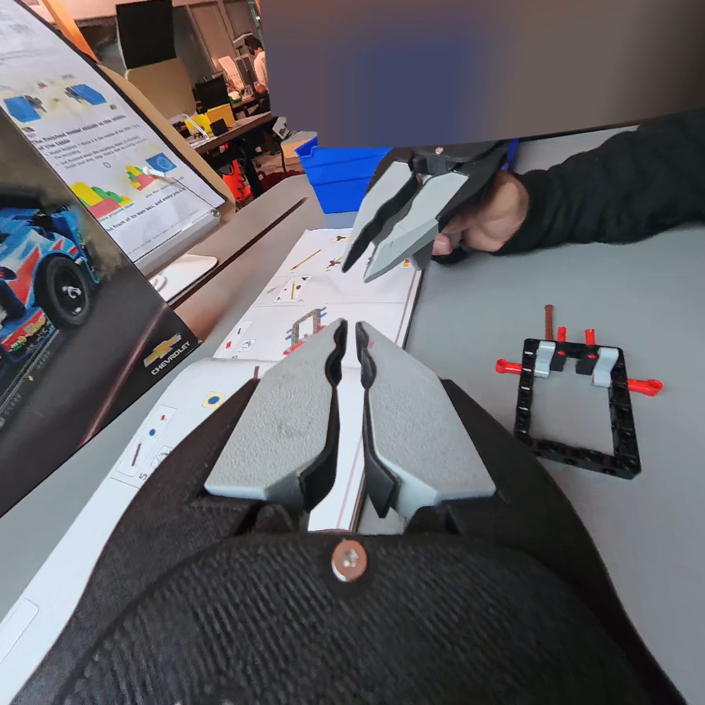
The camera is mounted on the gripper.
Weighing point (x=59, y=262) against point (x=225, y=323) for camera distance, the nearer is point (x=59, y=262).
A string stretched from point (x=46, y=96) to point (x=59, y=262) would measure 27.2 cm.
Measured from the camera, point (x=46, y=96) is 33.7 cm away.
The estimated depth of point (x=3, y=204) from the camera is 20.0 cm.
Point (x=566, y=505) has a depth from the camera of 6.2 cm.
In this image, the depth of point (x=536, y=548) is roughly 5.5 cm.
